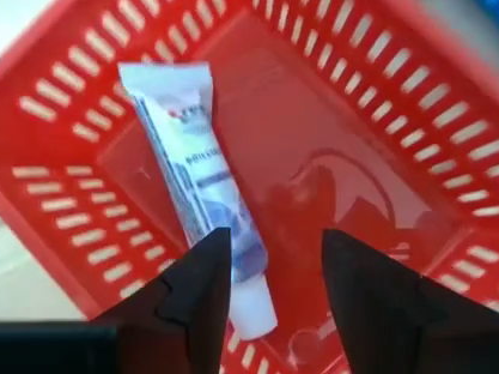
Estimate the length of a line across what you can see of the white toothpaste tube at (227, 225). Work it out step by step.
True size ≈ 10.0 cm
Opposite edges: (160, 63), (271, 330)
Apparent size = √((271 − 160)² + (330 − 63)²) = 289 px
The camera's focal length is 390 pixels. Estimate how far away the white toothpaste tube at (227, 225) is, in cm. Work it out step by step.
Distance from the camera = focal length × true size / apparent size = 390 × 10.0 / 289 = 13.5 cm
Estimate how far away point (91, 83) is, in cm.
13.1
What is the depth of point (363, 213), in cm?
14.7
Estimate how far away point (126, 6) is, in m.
0.120
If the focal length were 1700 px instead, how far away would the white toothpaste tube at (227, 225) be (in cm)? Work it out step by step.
Distance from the camera = focal length × true size / apparent size = 1700 × 10.0 / 289 = 58.8 cm
